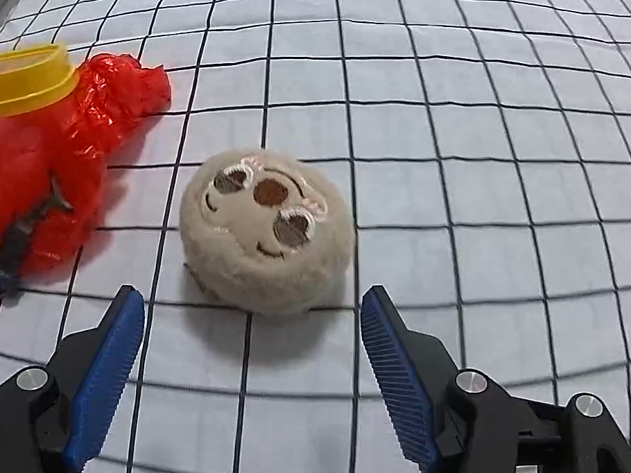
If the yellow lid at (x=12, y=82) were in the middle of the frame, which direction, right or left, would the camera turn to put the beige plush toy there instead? right
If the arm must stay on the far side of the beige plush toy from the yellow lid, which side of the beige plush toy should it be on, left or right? right
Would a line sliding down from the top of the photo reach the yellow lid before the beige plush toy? yes
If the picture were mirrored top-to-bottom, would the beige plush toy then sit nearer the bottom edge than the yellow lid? no
